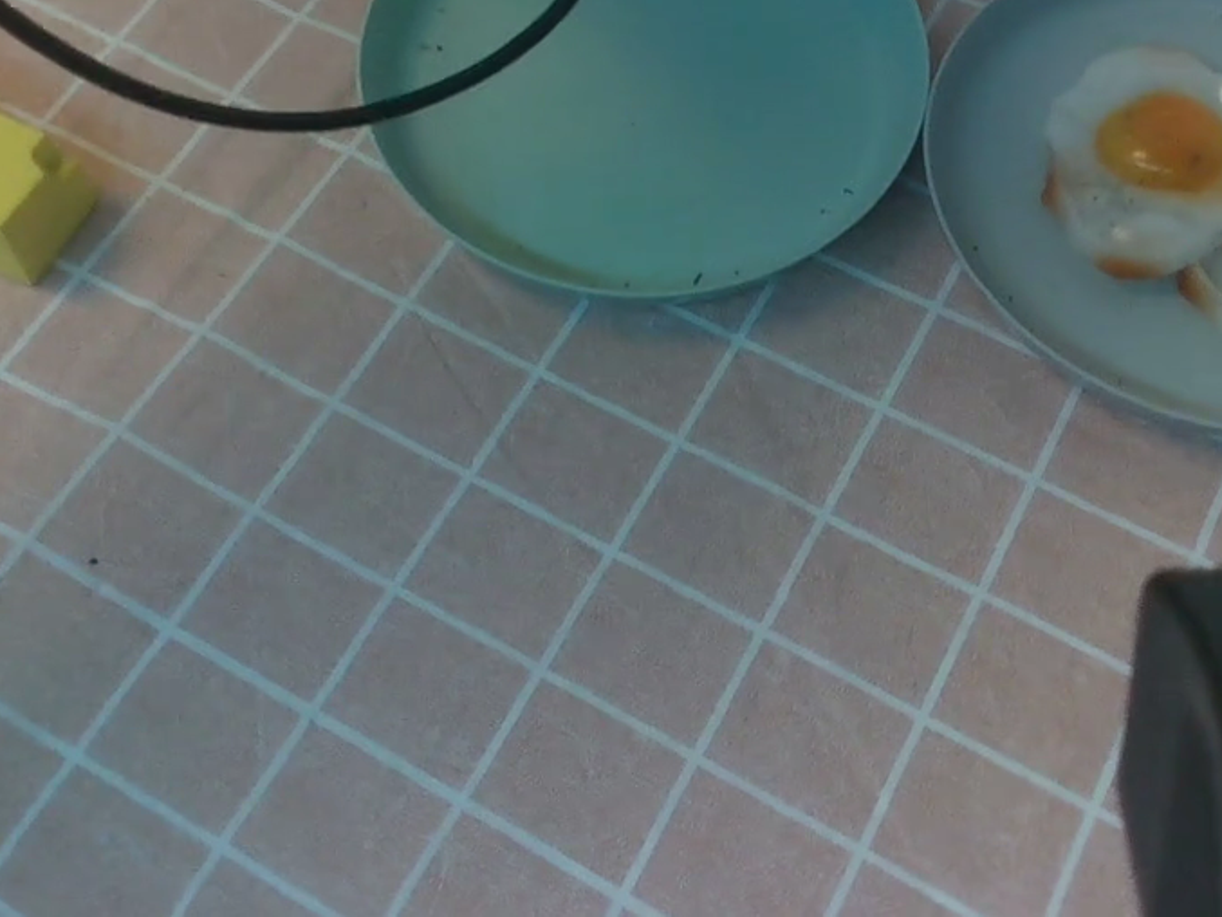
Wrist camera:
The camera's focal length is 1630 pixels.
How wide is the orange yolk @ 1165,138, for grasping purposes? I need it in cm. Answer in a sentence. -> The true width of the orange yolk @ 1165,138 is 3.8 cm.
